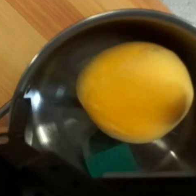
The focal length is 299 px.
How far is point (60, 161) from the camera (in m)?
0.097
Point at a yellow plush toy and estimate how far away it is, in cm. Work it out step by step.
Location: (135, 91)
Endpoints: (95, 123), (179, 57)
Size in the image = √((179 - 95)² + (123 - 57)²) = 107 px
Actual size ≈ 6.1 cm
Distance = focal length · actual size / size in the image = 299 · 6.1 / 107 = 17.0 cm
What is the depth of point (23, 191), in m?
0.099
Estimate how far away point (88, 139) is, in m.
0.207
